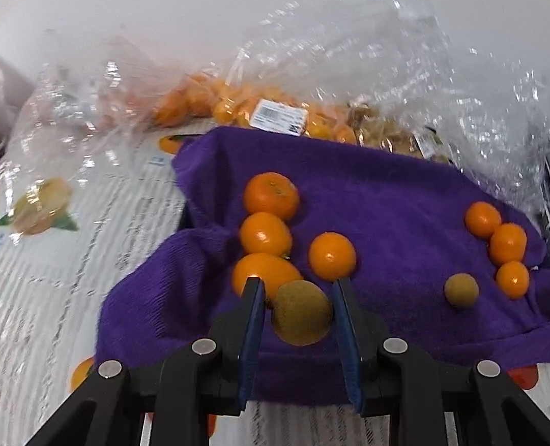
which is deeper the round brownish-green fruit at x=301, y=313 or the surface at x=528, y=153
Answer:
surface at x=528, y=153
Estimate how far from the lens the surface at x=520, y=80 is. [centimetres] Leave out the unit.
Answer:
21.4
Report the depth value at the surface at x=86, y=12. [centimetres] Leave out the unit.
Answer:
31.4
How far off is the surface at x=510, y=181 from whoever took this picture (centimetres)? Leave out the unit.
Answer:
28.6
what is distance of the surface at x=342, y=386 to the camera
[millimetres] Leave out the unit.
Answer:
141
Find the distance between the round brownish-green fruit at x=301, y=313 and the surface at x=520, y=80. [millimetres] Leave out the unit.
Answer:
306
